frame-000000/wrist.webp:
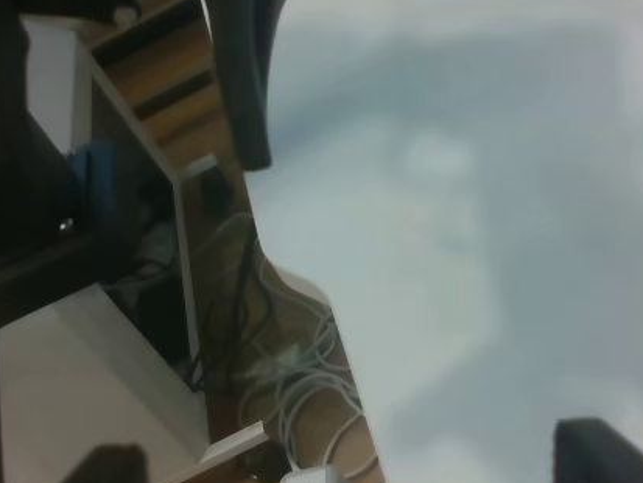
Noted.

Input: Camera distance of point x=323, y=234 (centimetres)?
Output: 43.4 cm.
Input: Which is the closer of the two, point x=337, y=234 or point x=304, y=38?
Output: Point x=337, y=234.
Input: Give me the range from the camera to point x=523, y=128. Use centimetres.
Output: 42.4 cm.
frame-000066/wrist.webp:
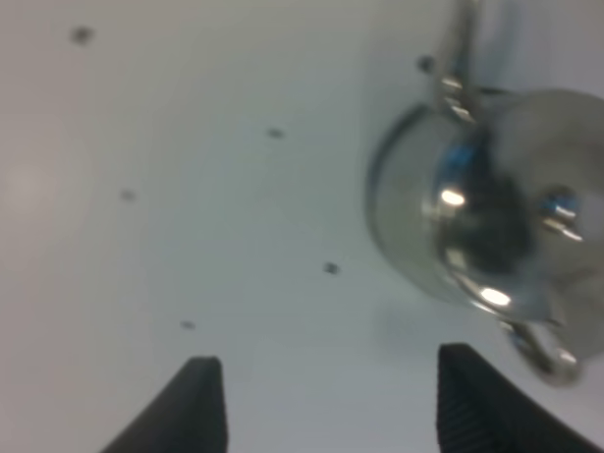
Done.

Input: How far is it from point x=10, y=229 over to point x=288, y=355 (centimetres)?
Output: 14.1 cm.
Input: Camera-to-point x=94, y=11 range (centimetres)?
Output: 26.8 cm.
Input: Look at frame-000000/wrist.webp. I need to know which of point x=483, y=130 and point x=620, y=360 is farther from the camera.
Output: Point x=483, y=130.
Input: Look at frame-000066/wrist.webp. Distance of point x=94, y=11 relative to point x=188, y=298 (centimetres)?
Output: 13.6 cm.
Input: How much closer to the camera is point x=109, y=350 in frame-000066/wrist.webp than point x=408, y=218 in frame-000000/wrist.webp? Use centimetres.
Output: 13.2 cm.
